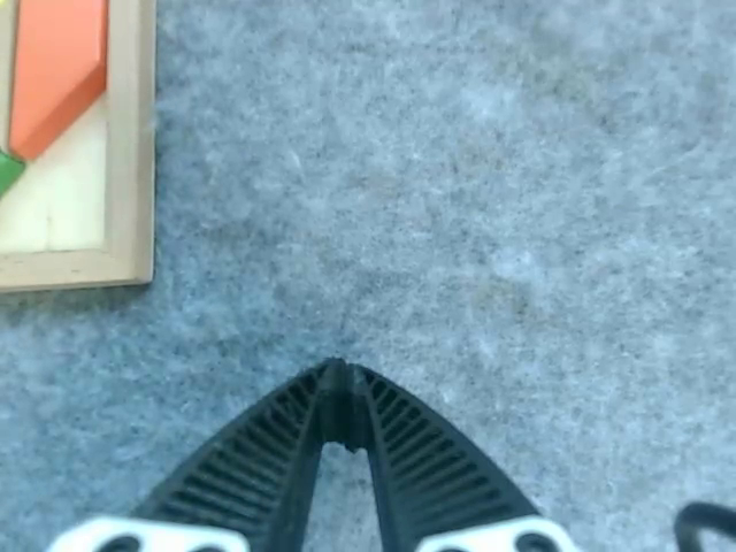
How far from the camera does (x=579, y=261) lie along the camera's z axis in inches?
5.18

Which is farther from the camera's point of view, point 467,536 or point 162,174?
point 162,174

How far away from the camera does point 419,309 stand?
0.133 metres

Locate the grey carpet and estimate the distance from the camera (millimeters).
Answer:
(516,173), 136 millimeters

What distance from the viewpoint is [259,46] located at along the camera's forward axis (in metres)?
0.147

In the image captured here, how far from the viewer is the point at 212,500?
8.4 centimetres

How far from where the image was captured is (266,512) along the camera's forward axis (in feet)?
0.271

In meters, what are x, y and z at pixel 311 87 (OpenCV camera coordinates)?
(-0.019, -0.052, 0.144)

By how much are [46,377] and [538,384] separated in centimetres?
13.1

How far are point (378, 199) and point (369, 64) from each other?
0.038 metres

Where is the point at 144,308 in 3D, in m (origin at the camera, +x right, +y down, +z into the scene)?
(-0.064, 0.009, 0.142)

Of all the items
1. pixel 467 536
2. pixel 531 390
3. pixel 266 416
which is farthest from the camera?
pixel 531 390

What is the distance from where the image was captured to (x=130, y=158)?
14.0 centimetres

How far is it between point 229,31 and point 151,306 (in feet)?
0.265

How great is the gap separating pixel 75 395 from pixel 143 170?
63mm

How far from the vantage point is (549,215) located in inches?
5.26

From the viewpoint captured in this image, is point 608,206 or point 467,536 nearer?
point 467,536

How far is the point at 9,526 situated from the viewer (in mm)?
137
